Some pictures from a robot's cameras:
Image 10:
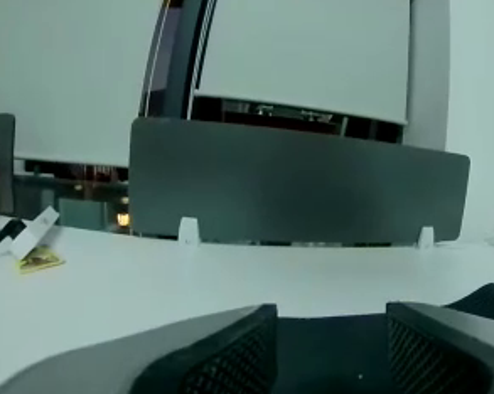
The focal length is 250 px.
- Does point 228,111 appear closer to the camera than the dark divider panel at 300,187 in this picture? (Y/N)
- N.
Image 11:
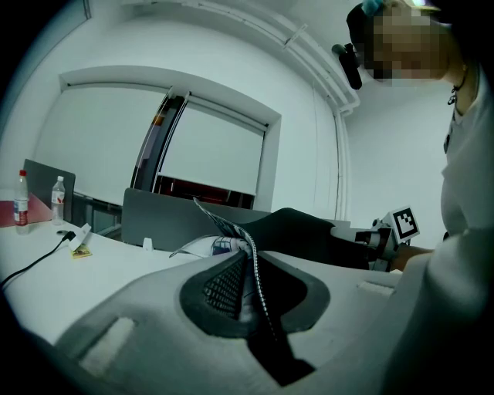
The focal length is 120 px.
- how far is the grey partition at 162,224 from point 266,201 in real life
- About 61.7 cm.
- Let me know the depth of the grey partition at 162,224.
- About 41.4 cm.
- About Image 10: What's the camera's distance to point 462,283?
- About 33.3 cm.
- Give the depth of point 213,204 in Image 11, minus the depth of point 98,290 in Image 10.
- 14.8 cm.
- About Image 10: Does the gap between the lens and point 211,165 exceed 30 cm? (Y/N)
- Y.
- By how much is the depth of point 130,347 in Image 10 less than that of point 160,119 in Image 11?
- 52.4 cm.
